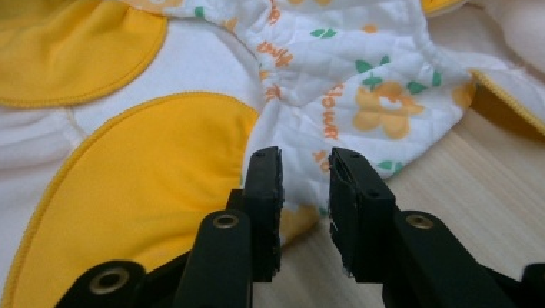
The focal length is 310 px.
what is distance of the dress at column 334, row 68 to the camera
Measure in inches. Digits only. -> 5.1
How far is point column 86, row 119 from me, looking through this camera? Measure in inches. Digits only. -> 5.6
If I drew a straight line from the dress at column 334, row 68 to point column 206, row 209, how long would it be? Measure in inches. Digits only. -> 3.0
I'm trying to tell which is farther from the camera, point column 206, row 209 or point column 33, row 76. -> point column 33, row 76
